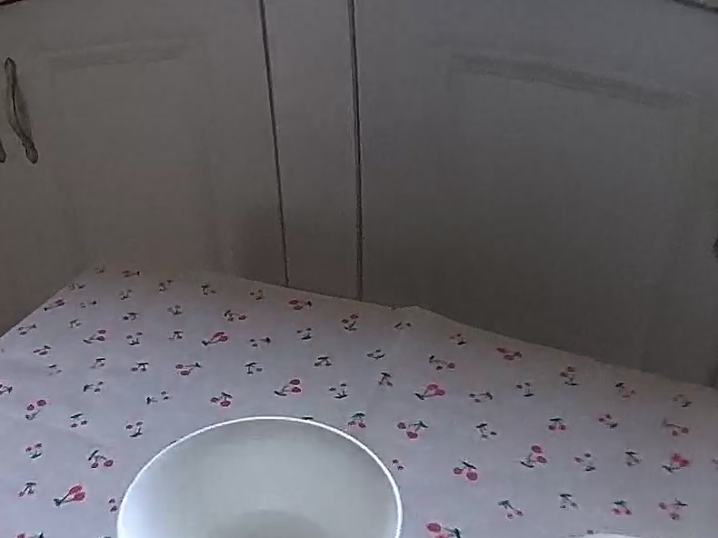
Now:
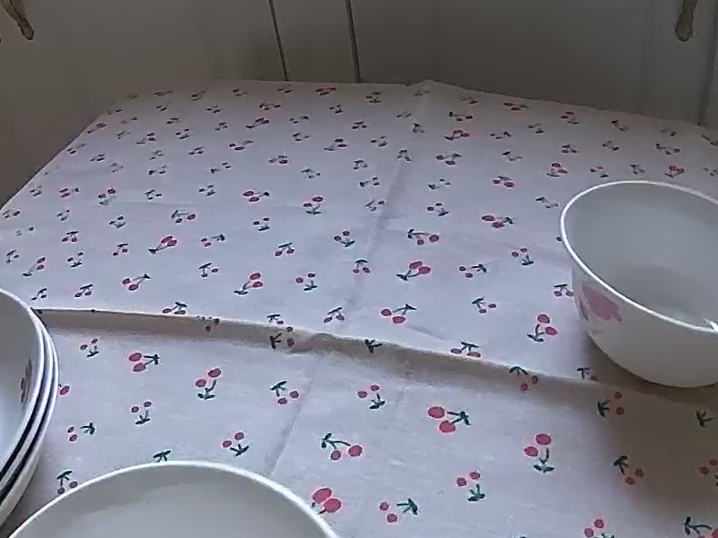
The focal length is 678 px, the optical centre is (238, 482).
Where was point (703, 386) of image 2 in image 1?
out of view
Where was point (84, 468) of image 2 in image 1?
out of view
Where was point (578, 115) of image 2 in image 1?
[579, 373]
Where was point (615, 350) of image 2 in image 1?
out of view
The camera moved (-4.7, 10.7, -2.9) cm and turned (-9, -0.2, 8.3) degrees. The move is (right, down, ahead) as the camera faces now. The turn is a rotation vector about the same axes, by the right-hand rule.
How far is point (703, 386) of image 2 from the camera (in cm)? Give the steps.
In image 1: out of view, so can't triangulate
Estimated depth ≈ 24.5 cm
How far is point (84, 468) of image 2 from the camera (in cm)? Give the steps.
In image 1: out of view, so can't triangulate
Estimated depth ≈ 29.9 cm
